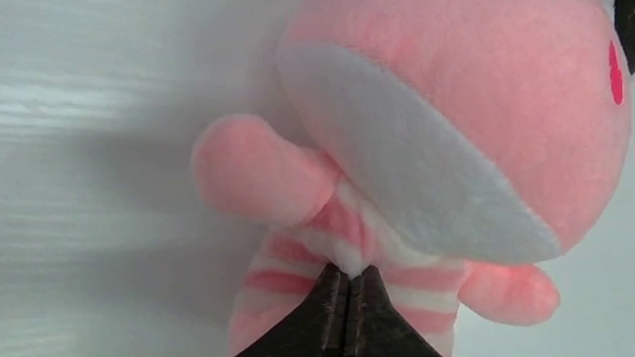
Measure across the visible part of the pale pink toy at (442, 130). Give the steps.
Actual span ≈ 11.2 cm
Edge pixels: (212, 127), (629, 134)
Span in the image = sqrt((629 - 212)^2 + (134 - 127)^2) = 417 px
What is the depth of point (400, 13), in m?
0.12
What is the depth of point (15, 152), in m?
0.16
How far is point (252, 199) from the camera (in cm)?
12.7
